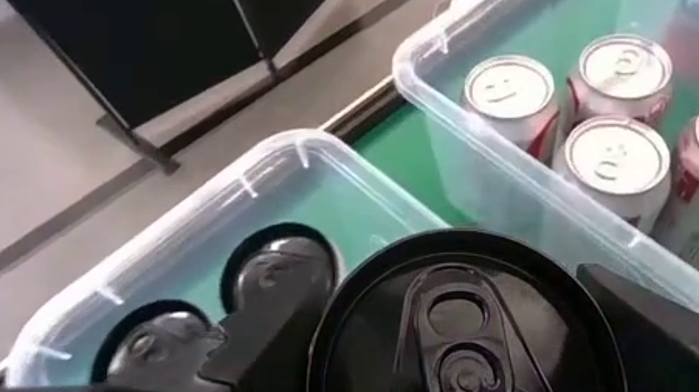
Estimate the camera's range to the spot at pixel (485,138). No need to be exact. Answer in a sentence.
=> Along the camera's viewing axis, the spot at pixel (485,138) is 27 centimetres out.
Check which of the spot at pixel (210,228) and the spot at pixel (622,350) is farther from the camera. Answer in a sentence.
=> Between the spot at pixel (210,228) and the spot at pixel (622,350), the more distant from the lens is the spot at pixel (210,228).
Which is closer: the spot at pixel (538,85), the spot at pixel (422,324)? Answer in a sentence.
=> The nearer to the camera, of the spot at pixel (538,85) and the spot at pixel (422,324), is the spot at pixel (422,324).
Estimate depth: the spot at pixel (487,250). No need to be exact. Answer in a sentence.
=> The spot at pixel (487,250) lies at roughly 9 centimetres from the camera.
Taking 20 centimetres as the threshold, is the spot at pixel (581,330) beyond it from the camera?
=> No
